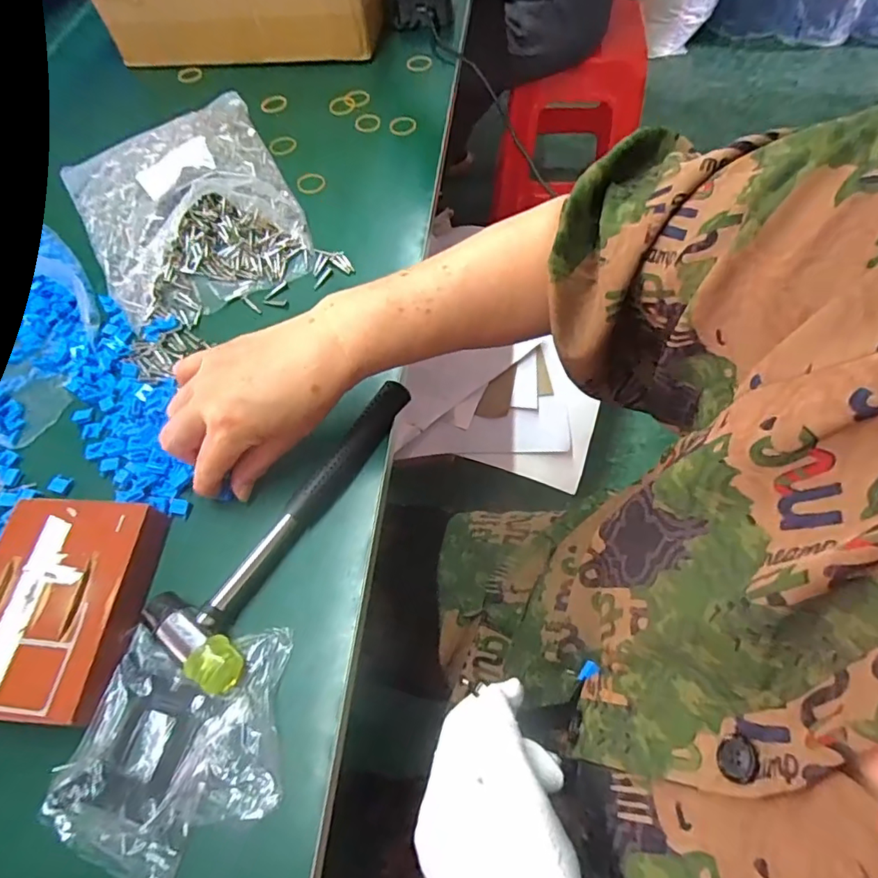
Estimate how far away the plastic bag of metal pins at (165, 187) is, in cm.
54.3
